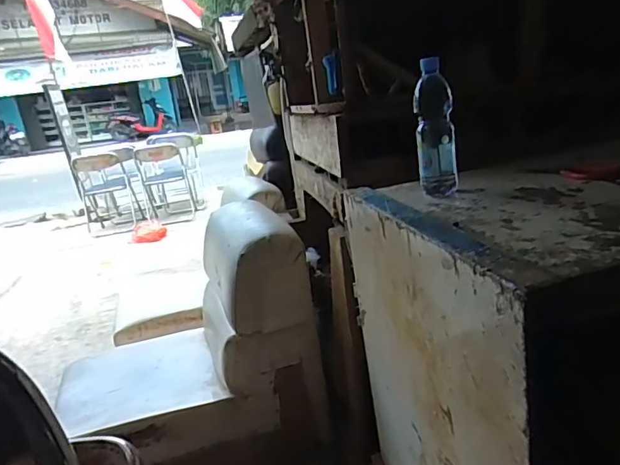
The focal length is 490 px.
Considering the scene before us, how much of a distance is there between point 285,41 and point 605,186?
972 millimetres

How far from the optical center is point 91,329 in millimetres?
2573

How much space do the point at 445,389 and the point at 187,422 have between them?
0.865 metres

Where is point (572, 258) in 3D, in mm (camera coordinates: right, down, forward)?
(281, 28, 505)

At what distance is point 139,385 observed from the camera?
1441 mm

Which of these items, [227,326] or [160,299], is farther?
[160,299]

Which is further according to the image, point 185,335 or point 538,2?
point 185,335

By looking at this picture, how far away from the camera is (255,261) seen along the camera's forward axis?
4.119 feet

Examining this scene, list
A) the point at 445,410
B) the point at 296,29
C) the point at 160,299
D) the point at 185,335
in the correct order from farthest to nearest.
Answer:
1. the point at 160,299
2. the point at 185,335
3. the point at 296,29
4. the point at 445,410

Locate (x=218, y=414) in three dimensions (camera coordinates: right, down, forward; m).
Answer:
(-0.244, 0.490, 1.336)

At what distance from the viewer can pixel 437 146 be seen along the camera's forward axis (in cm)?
83.9

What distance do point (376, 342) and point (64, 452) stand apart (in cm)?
72.1

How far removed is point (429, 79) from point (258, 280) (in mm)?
679

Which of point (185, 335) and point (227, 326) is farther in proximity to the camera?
point (185, 335)

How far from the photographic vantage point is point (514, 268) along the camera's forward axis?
0.493m

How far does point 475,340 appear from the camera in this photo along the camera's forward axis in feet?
1.806

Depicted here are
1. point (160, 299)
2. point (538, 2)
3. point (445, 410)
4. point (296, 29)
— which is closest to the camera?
point (445, 410)

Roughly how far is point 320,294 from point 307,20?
765mm

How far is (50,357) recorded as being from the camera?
2281 millimetres

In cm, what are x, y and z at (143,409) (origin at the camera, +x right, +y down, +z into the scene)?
(-43.5, 46.3, 132.0)

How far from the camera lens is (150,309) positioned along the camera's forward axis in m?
2.043

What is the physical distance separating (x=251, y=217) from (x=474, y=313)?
962 mm

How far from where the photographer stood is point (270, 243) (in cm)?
125.6
